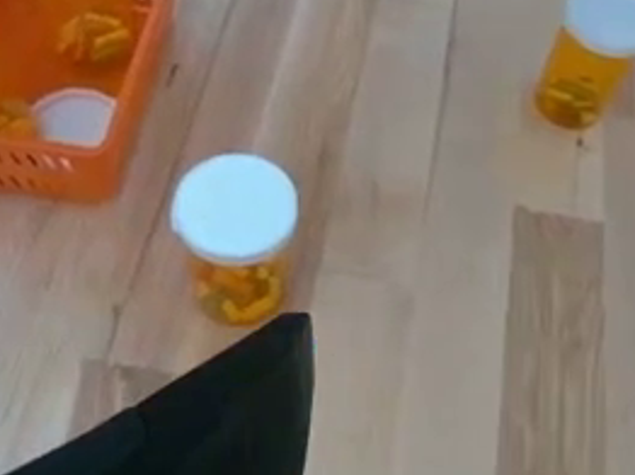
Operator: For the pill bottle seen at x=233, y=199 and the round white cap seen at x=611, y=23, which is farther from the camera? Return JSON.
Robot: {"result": "round white cap"}
